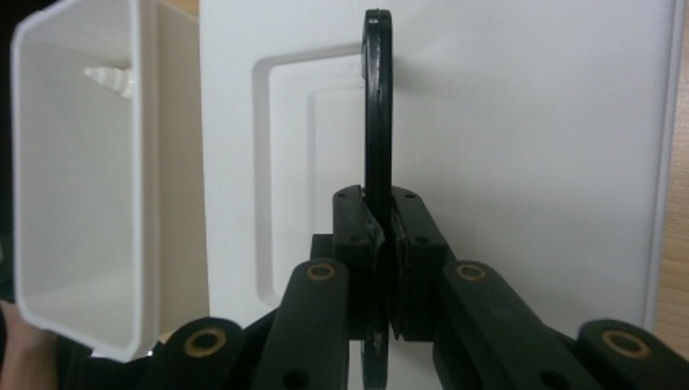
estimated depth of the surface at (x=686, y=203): 0.18 metres.
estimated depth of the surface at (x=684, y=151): 0.18 metres.
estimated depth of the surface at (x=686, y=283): 0.18 metres.
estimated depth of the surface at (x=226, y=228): 0.27 metres.
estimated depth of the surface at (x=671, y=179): 0.18 metres.
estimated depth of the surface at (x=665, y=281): 0.19 metres.
